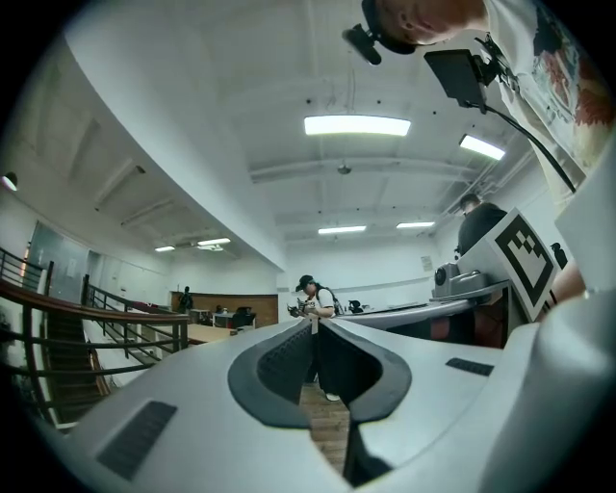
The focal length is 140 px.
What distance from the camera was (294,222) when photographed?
163.30 inches

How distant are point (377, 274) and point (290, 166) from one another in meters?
4.22

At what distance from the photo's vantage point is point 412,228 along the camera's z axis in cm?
474.8

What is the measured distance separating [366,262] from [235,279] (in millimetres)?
4794

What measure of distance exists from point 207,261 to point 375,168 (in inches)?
261.38

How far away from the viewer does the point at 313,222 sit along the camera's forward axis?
13.701ft

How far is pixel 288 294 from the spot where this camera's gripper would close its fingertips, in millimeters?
4891

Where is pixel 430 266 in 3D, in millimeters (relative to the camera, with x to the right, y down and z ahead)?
(4396, 721, 4643)

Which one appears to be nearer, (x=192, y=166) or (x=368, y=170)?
(x=192, y=166)

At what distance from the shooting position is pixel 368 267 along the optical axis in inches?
189.72

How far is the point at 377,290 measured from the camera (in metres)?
4.63

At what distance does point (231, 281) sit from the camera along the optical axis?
16.411 ft

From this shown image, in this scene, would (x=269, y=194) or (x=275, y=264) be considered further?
(x=275, y=264)

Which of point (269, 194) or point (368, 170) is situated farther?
point (269, 194)

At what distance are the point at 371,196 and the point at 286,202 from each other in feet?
7.14

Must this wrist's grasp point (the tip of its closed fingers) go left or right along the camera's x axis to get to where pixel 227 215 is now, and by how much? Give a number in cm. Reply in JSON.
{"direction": "left", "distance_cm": 125.2}

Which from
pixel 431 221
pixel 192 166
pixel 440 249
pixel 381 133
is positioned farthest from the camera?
pixel 440 249

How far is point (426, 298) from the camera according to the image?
4360 millimetres

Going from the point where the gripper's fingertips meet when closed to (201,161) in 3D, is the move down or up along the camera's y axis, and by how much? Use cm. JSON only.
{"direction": "up", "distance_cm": 106.8}

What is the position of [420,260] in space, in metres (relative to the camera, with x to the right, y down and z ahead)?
(3.943, 0.496, 4.743)

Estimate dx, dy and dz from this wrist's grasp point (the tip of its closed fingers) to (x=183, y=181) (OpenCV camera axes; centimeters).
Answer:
(-131.7, -71.3, 99.4)

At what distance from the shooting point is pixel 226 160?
1.82 metres

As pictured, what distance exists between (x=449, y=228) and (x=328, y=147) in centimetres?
500.2

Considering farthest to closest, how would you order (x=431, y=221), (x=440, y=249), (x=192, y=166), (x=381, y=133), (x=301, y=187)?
(x=440, y=249) → (x=431, y=221) → (x=301, y=187) → (x=381, y=133) → (x=192, y=166)

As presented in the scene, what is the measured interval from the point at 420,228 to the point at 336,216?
3347mm

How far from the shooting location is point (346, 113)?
5.838 feet

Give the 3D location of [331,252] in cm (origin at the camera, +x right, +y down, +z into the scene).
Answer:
(61.2, 19.6, 505.0)
